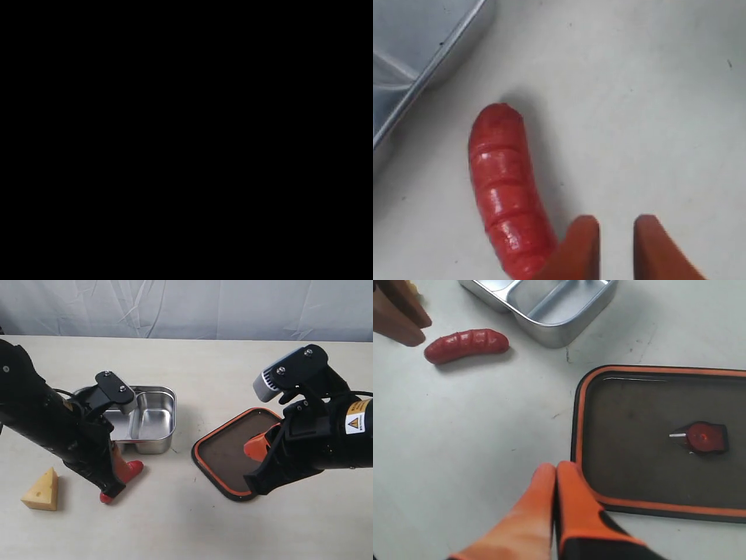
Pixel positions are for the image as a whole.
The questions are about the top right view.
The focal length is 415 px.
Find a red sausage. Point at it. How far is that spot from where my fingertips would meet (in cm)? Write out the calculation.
Where the fingertips would meet: at (618, 248), depth ~ 12.0 cm
Red sausage: at (503, 182), depth ~ 18.5 cm
Ahead = object depth - fingertip depth = 18.5 - 12.0 = 6.5 cm
Right of the fingertips ~ -5.0 cm
Down from the fingertips ~ -1.2 cm
Straight-line distance = sqrt(ahead**2 + right**2 + down**2) = sqrt(6.5**2 + (-5.0)**2 + (-1.2)**2) = 8.3 cm
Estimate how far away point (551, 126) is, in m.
0.214
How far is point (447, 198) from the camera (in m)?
0.206
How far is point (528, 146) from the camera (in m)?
0.211
